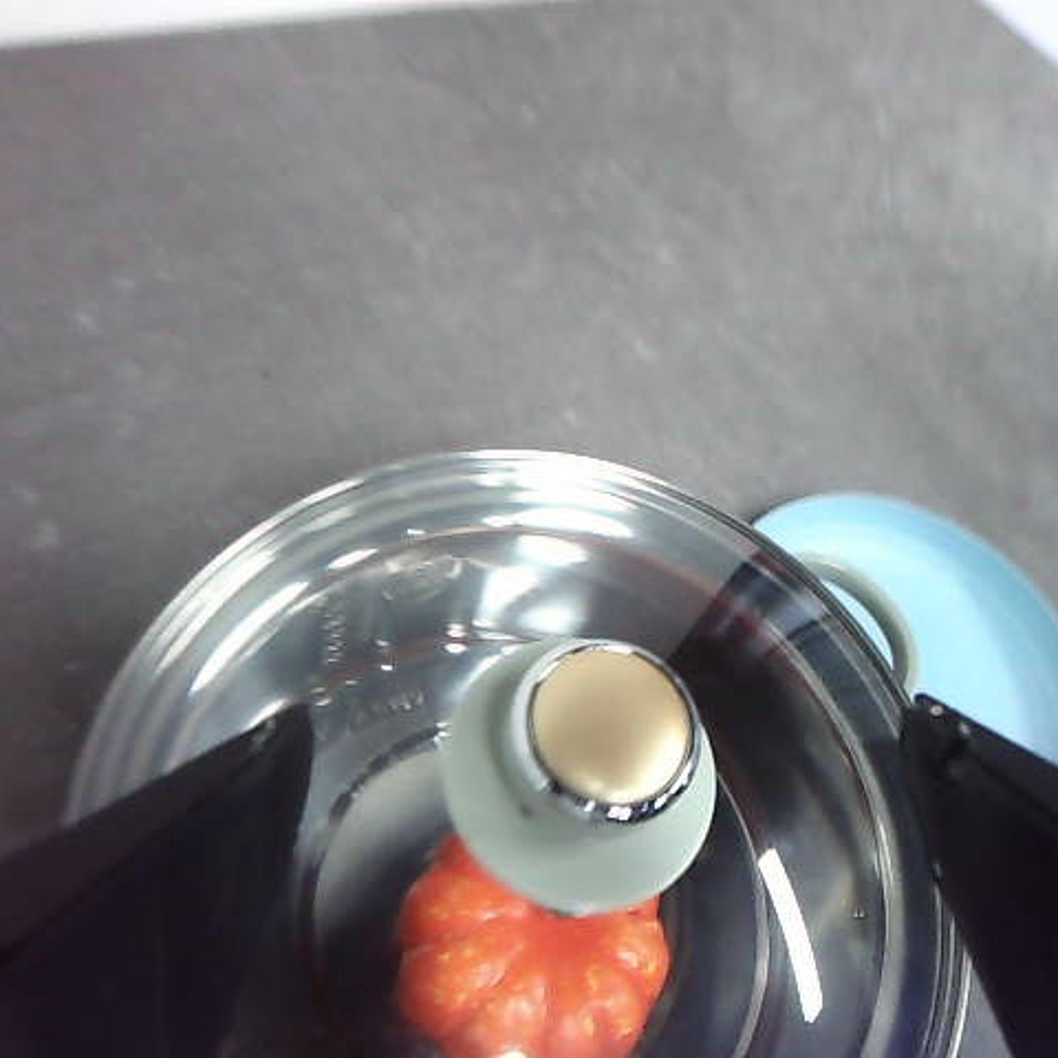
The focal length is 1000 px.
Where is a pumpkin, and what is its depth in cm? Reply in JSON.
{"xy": [530, 970], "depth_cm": 26.2}
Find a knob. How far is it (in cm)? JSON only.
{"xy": [583, 772], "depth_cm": 22.2}
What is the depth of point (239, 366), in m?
0.498
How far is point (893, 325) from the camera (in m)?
0.653
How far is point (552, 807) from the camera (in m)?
0.226
